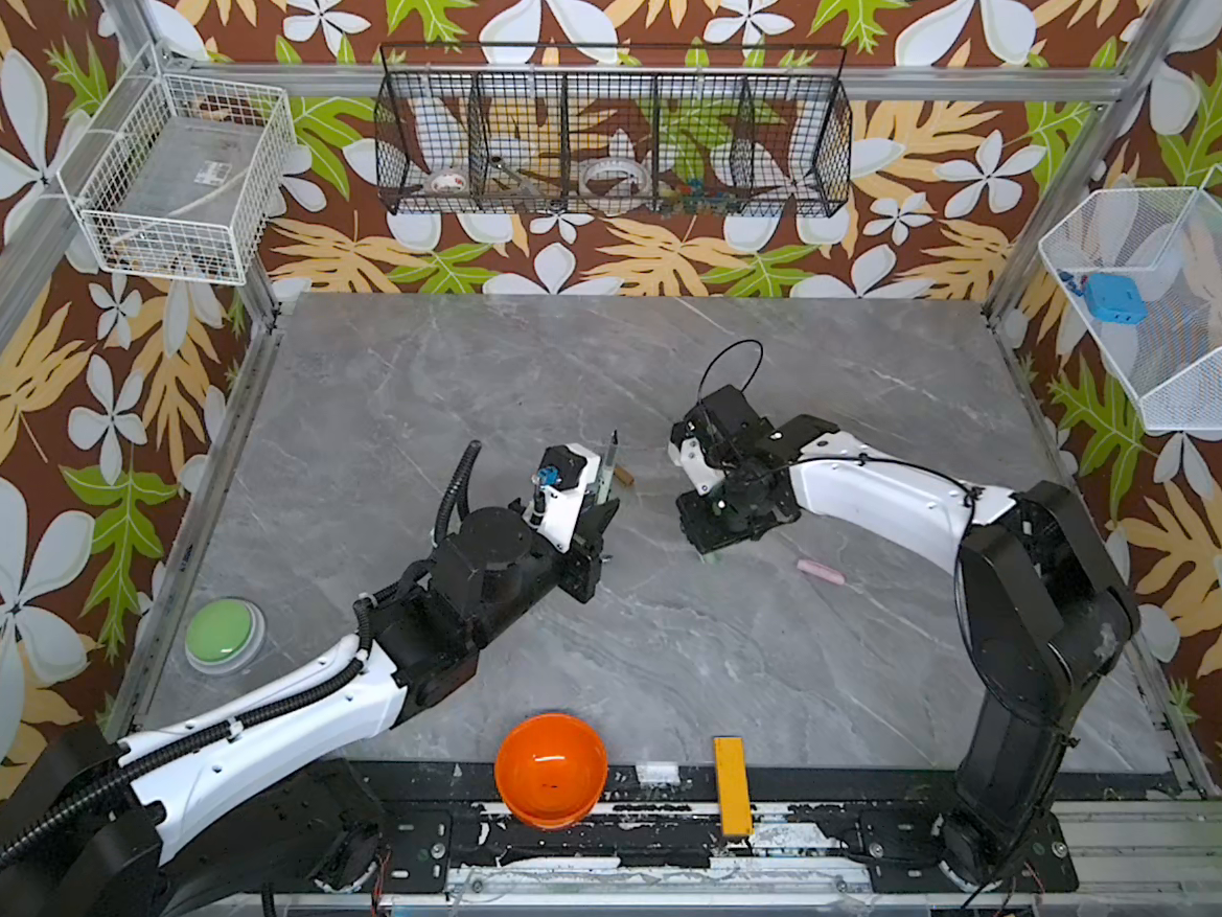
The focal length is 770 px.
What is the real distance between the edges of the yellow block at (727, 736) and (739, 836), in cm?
9.2
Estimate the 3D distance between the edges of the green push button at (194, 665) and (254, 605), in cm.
8.6
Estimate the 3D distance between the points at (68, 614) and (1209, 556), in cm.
121.5
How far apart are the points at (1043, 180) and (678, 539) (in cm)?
72.4
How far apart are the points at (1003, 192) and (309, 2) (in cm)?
95.5
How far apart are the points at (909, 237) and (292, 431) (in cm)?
96.2
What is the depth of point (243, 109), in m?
0.952
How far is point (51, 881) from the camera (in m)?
0.430
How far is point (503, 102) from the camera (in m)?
0.953
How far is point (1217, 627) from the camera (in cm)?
82.1
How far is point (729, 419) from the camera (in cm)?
75.5
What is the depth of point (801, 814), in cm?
78.4
